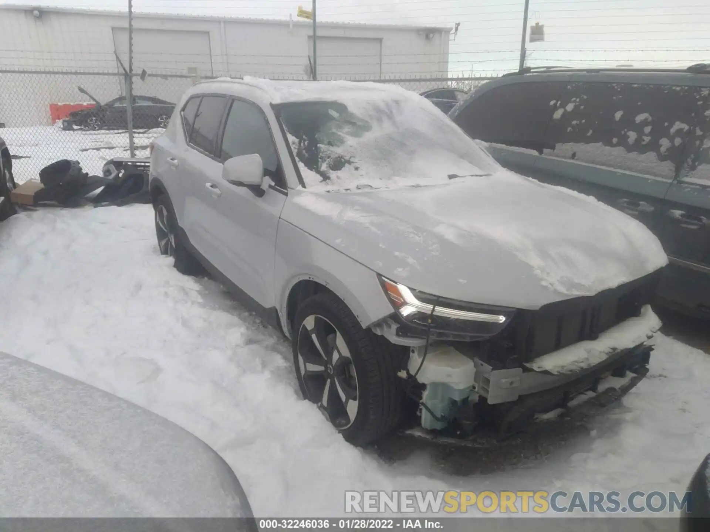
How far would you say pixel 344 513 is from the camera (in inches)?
92.2

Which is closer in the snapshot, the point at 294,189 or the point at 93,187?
the point at 294,189

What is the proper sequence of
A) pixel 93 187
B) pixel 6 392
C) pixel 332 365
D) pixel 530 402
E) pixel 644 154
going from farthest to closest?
pixel 93 187 > pixel 644 154 > pixel 332 365 > pixel 530 402 > pixel 6 392

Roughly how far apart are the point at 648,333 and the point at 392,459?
1419 millimetres

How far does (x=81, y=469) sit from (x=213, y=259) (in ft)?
8.49

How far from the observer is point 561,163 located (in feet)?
13.7

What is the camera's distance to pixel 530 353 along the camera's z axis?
2207 mm

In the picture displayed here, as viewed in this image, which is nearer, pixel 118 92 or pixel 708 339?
pixel 708 339

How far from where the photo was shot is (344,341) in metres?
2.52

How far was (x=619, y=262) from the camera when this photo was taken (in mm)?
2498

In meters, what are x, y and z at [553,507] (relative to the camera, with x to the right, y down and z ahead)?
(0.90, 1.10, 2.40)

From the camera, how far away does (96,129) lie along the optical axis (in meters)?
16.4

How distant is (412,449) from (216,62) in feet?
81.9

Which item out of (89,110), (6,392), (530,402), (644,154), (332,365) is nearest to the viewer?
(6,392)

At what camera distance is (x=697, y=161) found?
11.3 feet

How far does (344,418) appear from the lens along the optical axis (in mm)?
2719

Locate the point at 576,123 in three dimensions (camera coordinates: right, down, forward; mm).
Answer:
(1726, -1110, 4113)

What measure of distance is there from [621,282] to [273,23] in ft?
85.5

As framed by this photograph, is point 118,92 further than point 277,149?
Yes

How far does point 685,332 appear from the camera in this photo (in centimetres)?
402

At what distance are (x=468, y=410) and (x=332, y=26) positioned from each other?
2639 centimetres

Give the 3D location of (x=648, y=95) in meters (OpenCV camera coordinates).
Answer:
(2.07, -1.20, 3.73)

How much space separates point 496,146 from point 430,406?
10.2ft
